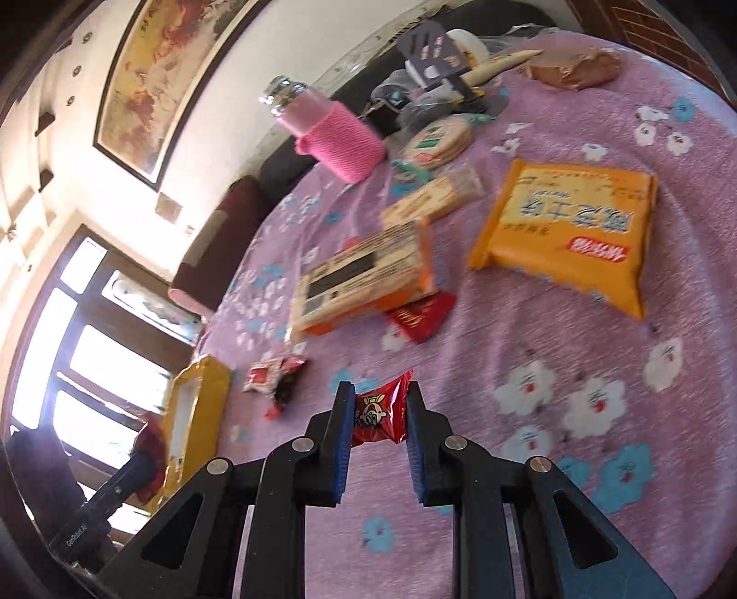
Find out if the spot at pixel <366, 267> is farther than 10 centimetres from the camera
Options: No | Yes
Yes

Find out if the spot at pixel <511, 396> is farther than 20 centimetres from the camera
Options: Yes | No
No

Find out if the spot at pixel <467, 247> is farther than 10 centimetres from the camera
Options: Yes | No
Yes

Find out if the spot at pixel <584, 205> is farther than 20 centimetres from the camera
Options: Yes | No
No

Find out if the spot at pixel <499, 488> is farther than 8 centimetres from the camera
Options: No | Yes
No

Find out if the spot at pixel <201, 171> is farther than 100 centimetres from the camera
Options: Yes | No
Yes

